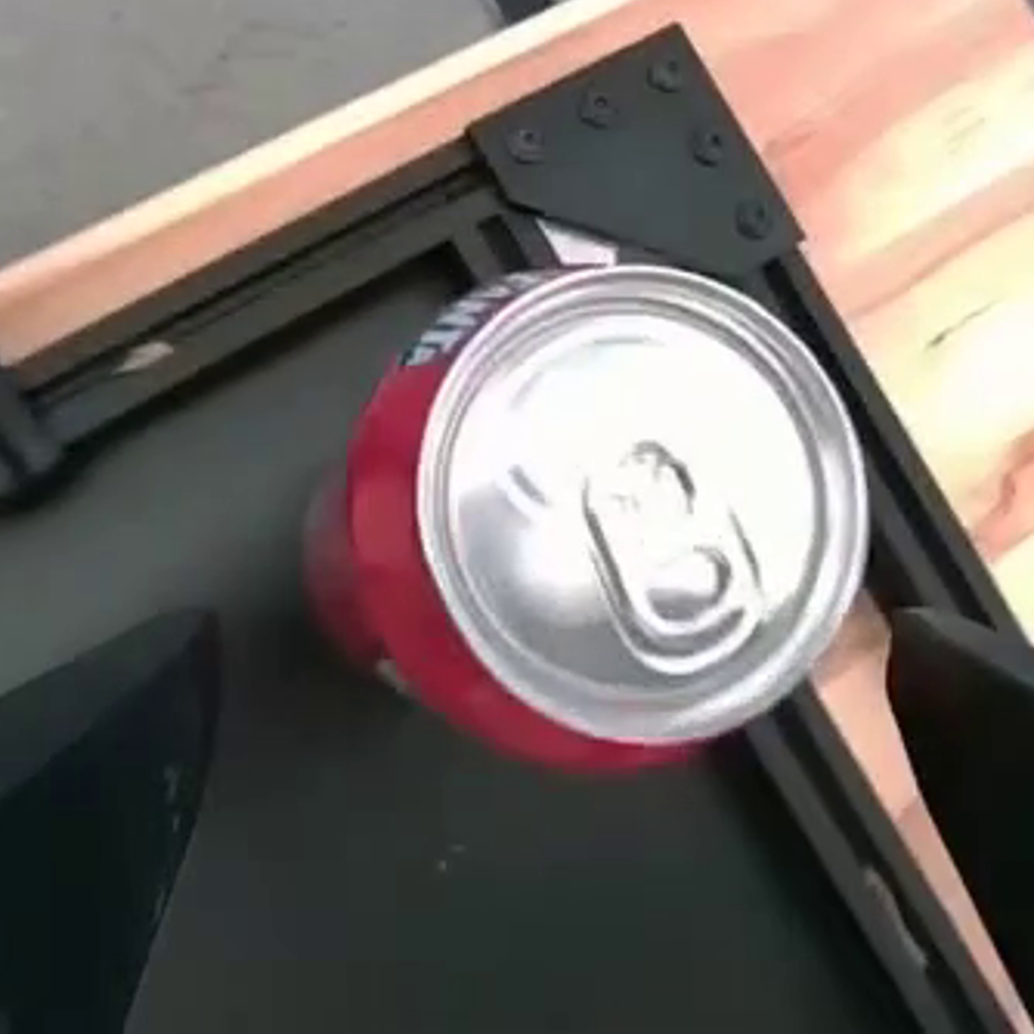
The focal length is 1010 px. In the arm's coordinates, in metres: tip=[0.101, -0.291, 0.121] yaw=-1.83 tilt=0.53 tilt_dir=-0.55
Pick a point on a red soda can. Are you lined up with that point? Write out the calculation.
Red soda can: at (586, 524)
Spot straight below the gripper: (552, 652)
Error right in the picture ~ 0.004 m
Error up in the picture ~ 0.013 m
Picture right, in the arm's axes = (cos(yaw), sin(yaw)) = (cos(-1.83), sin(-1.83)) = (-0.256, -0.967)
Picture up, in the arm's axes = (-sin(yaw), cos(yaw)) = (0.967, -0.256)
Move = error right * picture right + error up * picture up = 0.004 * (-0.256, -0.967) + 0.013 * (0.967, -0.256) = (0.012, -0.007) m
New position = tip + move = (0.101, -0.291) + (0.012, -0.007) = (0.113, -0.298) m
Length of the move = sqrt(0.012**2 + (-0.007)**2) = 0.014 m
Lined up (within 0.02 m)? 0.014 < 0.02, so yes
